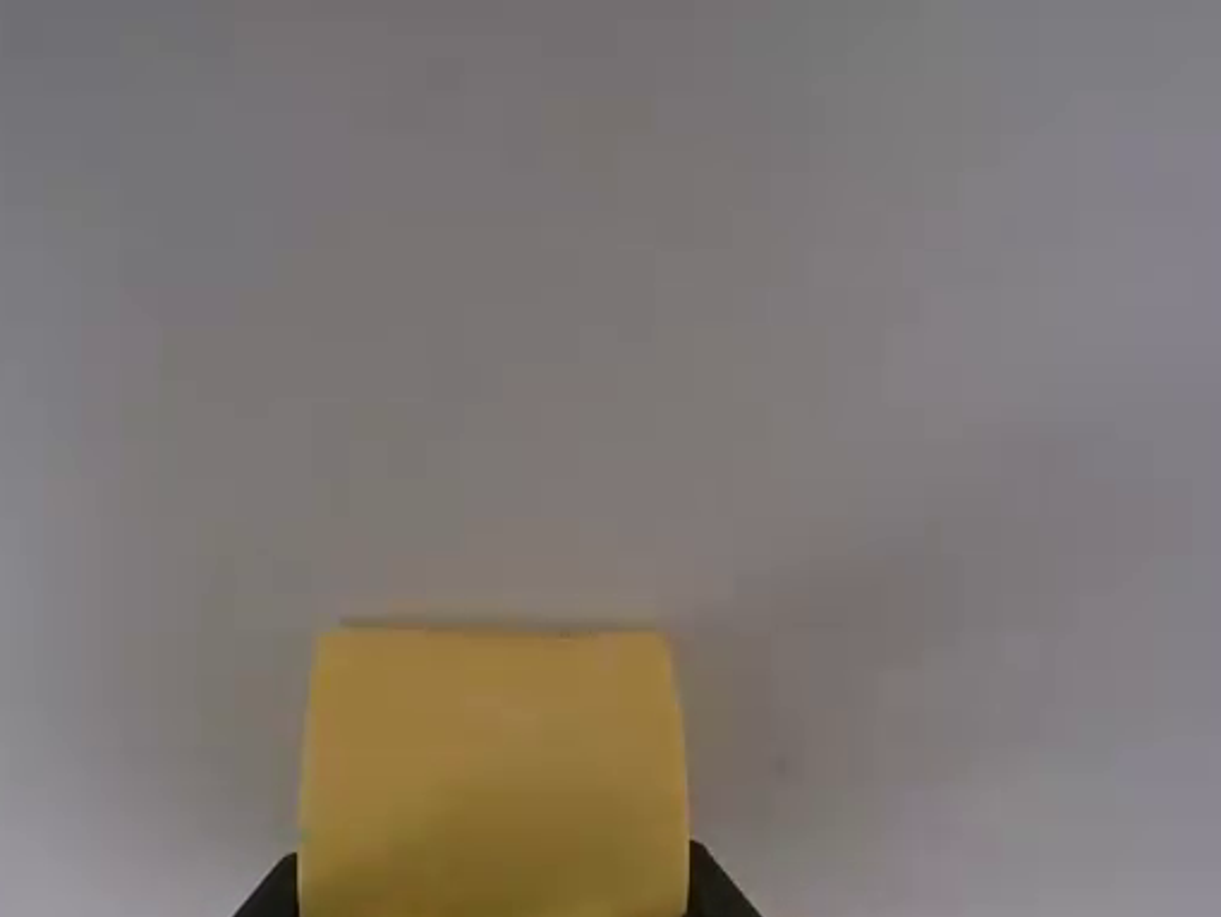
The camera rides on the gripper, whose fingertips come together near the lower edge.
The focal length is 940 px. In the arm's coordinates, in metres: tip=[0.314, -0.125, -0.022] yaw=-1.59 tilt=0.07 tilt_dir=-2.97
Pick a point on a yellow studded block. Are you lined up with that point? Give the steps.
Yellow studded block: pixel (494, 774)
Going straight down, the gripper lands at: (489, 903)
Gap right in the picture ≈ 0.001 m
Gap up in the picture ≈ 0.024 m
Picture right, in the arm's axes = (cos(yaw), sin(yaw)) = (cos(-1.59), sin(-1.59)) = (-0.019, -1.000)
Picture up, in the arm's axes = (-sin(yaw), cos(yaw)) = (1.000, -0.019)
Move = gap right × picture right + gap up × picture up = 0.001 × (-0.019, -1.000) + 0.024 × (1.000, -0.019) = (0.024, -0.001) m
Goal = tip + move = (0.314, -0.125) + (0.024, -0.001) = (0.338, -0.126) m
Distance to move = √(0.024² + (-0.001)²) = 0.024 m
Lined up (within 0.02 m)? 0.024 ≥ 0.02, so no
